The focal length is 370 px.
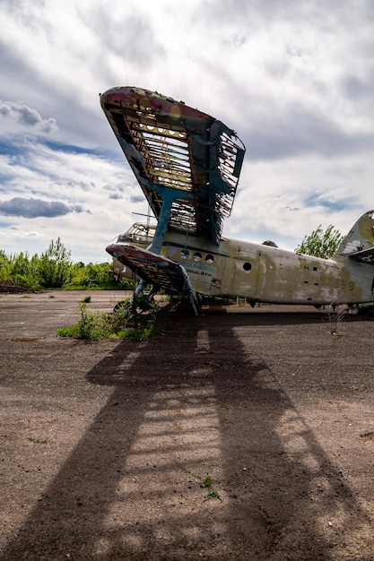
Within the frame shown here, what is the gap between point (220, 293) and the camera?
52.9 feet

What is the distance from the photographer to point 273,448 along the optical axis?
4473 mm

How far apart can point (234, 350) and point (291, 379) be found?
242 centimetres

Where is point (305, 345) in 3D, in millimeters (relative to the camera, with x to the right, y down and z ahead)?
(3199, 1757, 10086)

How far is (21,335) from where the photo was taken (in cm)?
1112

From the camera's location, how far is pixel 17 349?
9367 millimetres

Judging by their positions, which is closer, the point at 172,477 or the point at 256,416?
the point at 172,477

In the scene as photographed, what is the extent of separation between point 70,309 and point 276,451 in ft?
50.2

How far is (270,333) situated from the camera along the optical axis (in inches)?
469

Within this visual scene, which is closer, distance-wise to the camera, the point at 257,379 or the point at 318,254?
the point at 257,379

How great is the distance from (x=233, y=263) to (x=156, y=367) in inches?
352

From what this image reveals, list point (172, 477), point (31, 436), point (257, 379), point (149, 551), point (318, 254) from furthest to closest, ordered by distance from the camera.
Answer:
point (318, 254) > point (257, 379) > point (31, 436) > point (172, 477) > point (149, 551)

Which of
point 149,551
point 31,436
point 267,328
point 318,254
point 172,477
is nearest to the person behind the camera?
point 149,551

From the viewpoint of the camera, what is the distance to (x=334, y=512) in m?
3.30

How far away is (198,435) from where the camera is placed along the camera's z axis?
15.8 feet

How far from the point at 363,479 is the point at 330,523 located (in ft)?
2.94

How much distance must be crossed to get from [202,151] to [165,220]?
3.79 m

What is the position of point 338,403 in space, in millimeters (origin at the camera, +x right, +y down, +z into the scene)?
(2425, 1973, 5973)

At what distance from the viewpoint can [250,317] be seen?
15867 millimetres

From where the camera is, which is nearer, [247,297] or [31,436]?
[31,436]

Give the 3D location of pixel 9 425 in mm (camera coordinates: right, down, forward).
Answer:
(-2409, 1965, 5062)

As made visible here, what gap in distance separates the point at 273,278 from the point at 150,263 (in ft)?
25.7

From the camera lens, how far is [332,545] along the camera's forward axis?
2.92 metres
